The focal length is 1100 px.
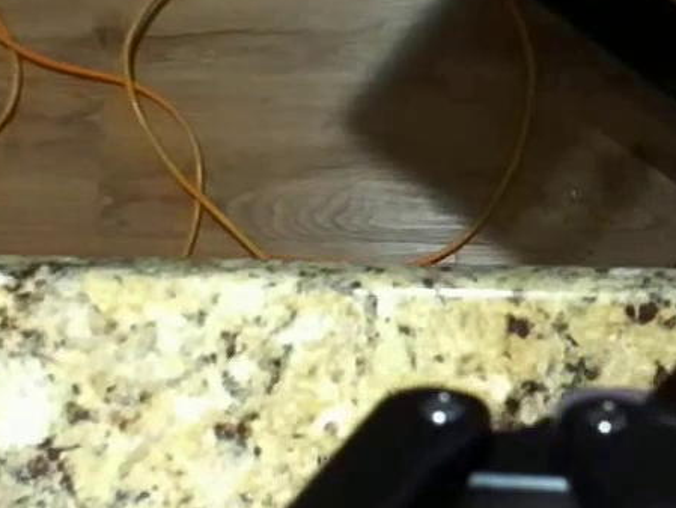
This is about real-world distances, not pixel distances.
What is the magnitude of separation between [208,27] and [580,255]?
49.0 centimetres

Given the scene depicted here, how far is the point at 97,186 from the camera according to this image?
1.293m

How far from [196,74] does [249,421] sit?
1.004 meters

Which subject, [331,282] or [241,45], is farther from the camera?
[241,45]

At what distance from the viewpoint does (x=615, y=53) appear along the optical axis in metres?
1.114

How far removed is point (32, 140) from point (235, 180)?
23.0cm

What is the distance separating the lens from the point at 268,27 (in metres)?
1.284

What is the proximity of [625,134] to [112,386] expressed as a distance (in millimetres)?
943

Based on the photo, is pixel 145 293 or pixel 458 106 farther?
pixel 458 106

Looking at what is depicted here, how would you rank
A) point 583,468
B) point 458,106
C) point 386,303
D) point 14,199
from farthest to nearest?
point 14,199 → point 458,106 → point 386,303 → point 583,468

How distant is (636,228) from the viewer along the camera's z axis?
116.5cm

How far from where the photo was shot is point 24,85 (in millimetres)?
1329

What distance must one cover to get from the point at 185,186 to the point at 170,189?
0.054 ft

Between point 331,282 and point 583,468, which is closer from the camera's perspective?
point 583,468

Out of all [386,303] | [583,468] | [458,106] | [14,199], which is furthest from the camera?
[14,199]

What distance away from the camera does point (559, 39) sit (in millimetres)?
1216

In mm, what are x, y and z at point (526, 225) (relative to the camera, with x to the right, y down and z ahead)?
(204, -32, 1191)

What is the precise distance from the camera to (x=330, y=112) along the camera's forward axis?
4.120 feet

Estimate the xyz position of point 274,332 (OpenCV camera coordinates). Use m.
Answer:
(-0.017, 0.023, 0.330)

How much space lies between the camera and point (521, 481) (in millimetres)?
111

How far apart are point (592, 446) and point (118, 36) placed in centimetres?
126.0

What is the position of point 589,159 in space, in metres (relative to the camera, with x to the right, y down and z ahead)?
(0.274, -0.105, 1.189)

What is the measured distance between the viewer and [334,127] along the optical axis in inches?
49.30
